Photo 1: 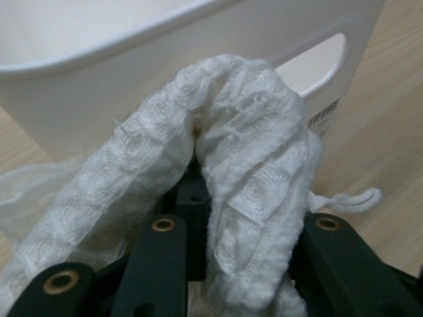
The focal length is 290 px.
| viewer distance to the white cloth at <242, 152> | 0.079 m. |
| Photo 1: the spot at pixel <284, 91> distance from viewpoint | 0.081 m. |
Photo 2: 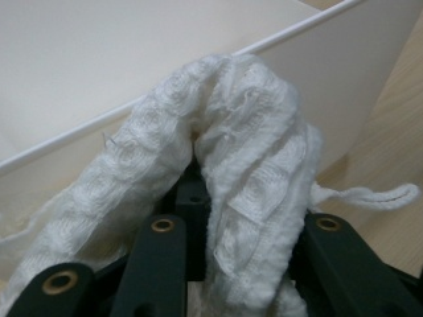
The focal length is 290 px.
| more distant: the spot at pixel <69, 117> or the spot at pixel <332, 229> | The spot at pixel <69, 117>. |
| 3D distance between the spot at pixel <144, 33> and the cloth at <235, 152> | 0.259 m. |
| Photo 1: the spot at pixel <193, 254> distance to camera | 0.081 m. |
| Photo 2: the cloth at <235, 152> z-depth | 0.078 m. |
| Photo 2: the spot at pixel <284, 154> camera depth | 0.075 m. |
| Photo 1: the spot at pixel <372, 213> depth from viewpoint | 0.188 m. |
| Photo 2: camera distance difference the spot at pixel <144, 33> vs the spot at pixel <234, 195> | 0.216 m. |
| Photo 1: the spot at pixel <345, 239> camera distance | 0.067 m. |
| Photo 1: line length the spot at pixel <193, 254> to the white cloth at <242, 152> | 0.032 m. |
